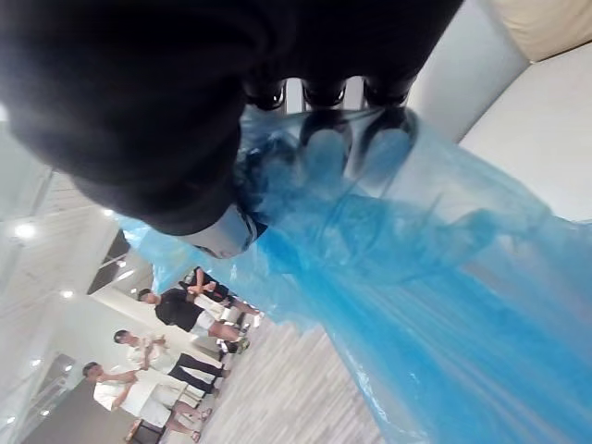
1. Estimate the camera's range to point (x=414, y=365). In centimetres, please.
Depth: 13.1 cm.
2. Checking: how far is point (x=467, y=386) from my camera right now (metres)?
Close to 0.122 m.
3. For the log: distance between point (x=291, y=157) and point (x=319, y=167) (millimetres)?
approx 12 mm
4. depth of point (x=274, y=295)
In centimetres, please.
Somewhere near 14.6 cm.
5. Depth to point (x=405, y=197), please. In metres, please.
That's 0.123 m.
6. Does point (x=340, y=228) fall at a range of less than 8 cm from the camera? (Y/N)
N
